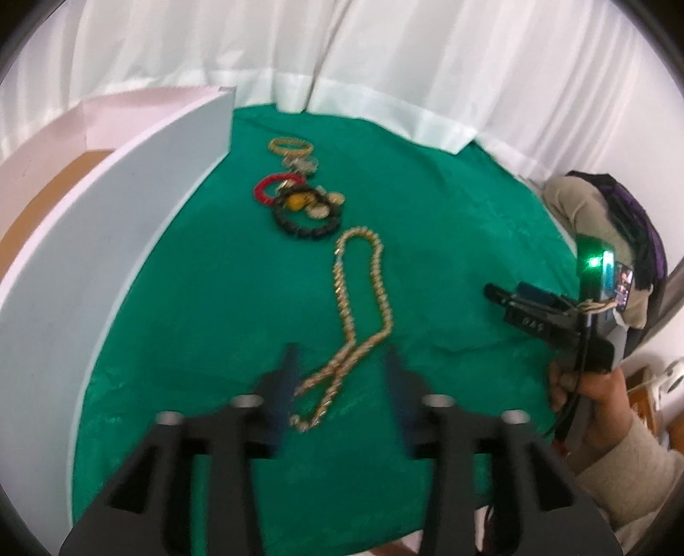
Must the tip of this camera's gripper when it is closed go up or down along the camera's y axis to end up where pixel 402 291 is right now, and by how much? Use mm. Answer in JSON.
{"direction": "up", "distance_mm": 31}

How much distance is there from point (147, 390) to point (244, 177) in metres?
0.261

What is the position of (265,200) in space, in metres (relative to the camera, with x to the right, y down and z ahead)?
(-0.080, -0.093, 0.268)

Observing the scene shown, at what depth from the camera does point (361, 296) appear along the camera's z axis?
227mm

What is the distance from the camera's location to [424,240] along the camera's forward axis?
12.18 inches

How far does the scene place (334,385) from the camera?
173mm

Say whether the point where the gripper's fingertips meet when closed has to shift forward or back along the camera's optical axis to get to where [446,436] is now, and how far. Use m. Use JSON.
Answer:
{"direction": "back", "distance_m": 0.071}

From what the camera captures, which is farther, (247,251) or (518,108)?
(518,108)

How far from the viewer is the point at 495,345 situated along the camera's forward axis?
23.2 centimetres

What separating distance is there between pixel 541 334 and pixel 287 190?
0.291 m

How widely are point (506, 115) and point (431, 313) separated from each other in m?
0.786

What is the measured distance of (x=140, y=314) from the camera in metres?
0.160

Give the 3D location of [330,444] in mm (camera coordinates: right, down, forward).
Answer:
(-6, 101, 149)

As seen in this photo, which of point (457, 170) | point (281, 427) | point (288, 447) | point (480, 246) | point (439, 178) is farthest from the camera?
point (457, 170)

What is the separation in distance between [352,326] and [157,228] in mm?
201

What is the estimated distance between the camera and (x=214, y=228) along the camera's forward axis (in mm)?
231

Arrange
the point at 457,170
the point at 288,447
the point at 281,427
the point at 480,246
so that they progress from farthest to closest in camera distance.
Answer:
the point at 457,170 > the point at 480,246 > the point at 288,447 > the point at 281,427

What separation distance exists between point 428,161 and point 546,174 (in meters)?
0.774

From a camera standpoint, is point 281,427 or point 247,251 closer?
point 281,427

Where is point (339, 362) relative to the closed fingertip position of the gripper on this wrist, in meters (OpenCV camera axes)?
(0.000, 0.019, 0.053)

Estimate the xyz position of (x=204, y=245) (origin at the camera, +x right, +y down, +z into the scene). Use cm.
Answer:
(-12.2, -3.8, 21.5)

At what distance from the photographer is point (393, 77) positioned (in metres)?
0.466

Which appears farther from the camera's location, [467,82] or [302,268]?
[467,82]

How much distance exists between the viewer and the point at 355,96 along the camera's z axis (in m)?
0.498

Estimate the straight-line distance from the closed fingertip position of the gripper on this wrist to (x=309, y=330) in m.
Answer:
0.068

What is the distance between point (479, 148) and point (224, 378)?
0.902 metres

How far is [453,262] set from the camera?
298mm
